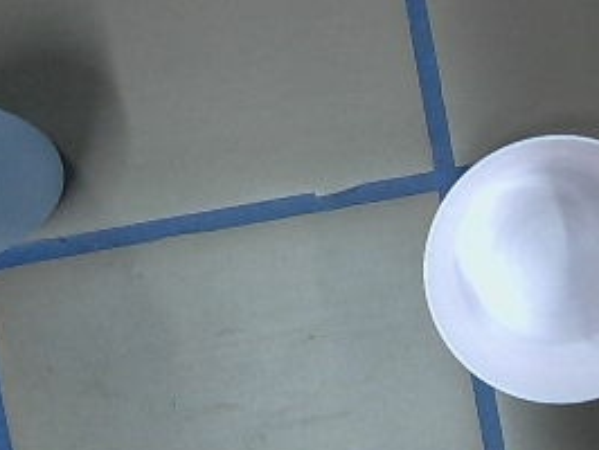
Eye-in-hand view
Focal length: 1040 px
- In the actual world, the pale pink-white bowl at x=561, y=264 is how far from point x=550, y=421? Reply in plain English.
- Estimated: 7.8 centimeters.
- Depth estimate for point x=453, y=82, please. Reply in plain English.
- The camera is 49.2 centimeters from point x=453, y=82.
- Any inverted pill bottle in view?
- no
